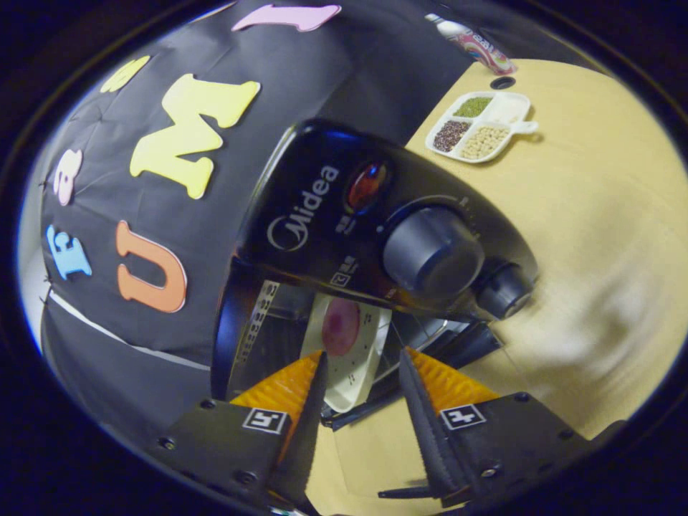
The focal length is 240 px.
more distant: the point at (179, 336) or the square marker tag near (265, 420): the point at (179, 336)
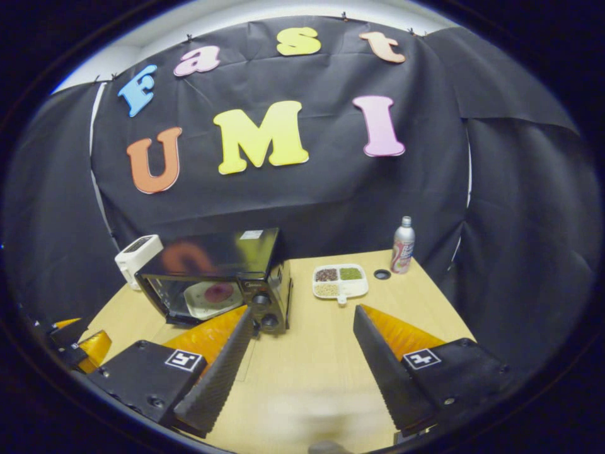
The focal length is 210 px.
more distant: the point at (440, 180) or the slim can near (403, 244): the point at (440, 180)
